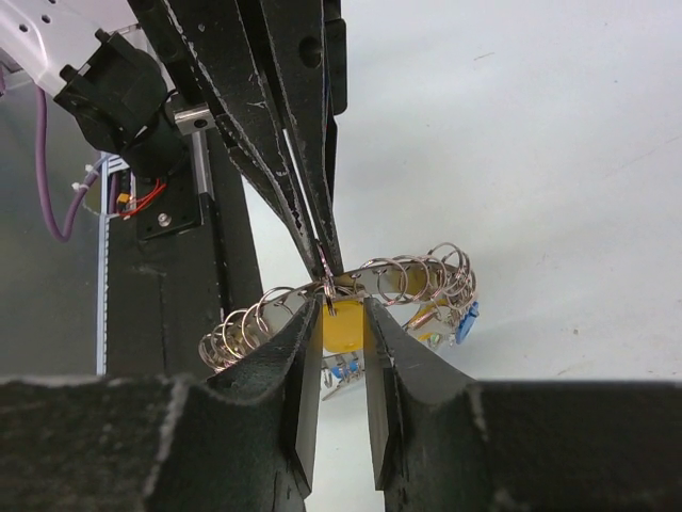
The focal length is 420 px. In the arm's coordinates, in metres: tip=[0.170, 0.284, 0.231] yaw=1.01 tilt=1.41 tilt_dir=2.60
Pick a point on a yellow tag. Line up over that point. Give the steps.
Yellow tag: at (342, 330)
Going straight down, the gripper lands at: (357, 341)
Offset right in the picture: about -0.006 m
Offset up in the picture: about 0.003 m
Picture right, in the arm's axes = (cos(yaw), sin(yaw)) = (cos(1.01), sin(1.01)) = (0.532, 0.847)
Picture up, in the arm's axes = (-sin(yaw), cos(yaw)) = (-0.847, 0.532)
Move = offset right * picture right + offset up * picture up = -0.006 * (0.532, 0.847) + 0.003 * (-0.847, 0.532) = (-0.006, -0.003) m
Target = tip + move = (0.170, 0.284) + (-0.006, -0.003) = (0.164, 0.281) m
Distance to move = sqrt((-0.006)^2 + (-0.003)^2) = 0.007 m
Already lined up (within 0.02 m)? 0.007 < 0.02, so yes
